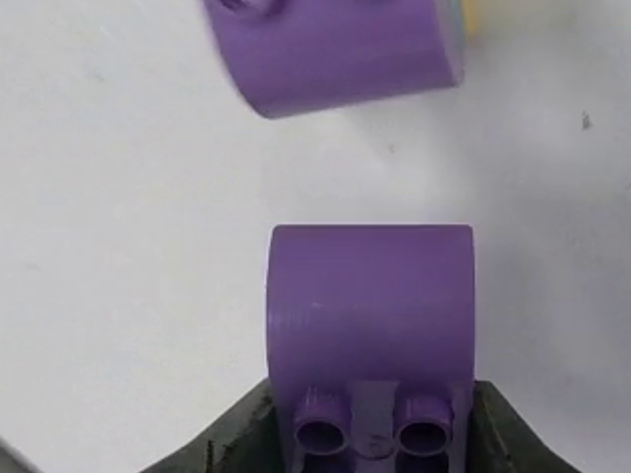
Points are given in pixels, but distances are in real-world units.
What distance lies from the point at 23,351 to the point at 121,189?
2.55 inches

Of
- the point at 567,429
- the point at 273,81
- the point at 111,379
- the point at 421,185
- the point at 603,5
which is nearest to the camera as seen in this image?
the point at 273,81

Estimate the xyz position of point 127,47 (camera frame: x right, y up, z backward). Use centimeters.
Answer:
(-4.0, 4.1, -18.0)

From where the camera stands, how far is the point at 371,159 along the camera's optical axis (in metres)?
0.178

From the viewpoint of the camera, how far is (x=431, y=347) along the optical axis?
0.116 m

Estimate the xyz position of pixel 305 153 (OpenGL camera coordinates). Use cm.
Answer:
(-0.2, 1.9, -18.1)

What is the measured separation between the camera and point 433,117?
0.170 m

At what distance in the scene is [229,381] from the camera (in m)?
0.217

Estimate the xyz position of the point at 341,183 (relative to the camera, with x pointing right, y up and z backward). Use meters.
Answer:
(0.006, 0.012, -0.183)

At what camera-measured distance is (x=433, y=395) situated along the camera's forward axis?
12.0 centimetres

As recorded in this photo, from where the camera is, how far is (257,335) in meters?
0.208

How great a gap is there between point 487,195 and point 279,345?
0.251ft

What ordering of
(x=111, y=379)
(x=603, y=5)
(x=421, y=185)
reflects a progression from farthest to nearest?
(x=111, y=379) → (x=421, y=185) → (x=603, y=5)

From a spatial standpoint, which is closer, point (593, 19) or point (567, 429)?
point (593, 19)

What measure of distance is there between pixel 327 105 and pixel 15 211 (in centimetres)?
11.6

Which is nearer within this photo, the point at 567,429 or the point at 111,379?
the point at 567,429

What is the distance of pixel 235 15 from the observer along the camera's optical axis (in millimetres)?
110

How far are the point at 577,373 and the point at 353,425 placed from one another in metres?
0.090

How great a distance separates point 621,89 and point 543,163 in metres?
0.022

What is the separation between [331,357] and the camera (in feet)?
0.387

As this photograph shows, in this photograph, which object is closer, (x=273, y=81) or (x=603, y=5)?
(x=273, y=81)

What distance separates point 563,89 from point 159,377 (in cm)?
13.3

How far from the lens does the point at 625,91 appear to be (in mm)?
158
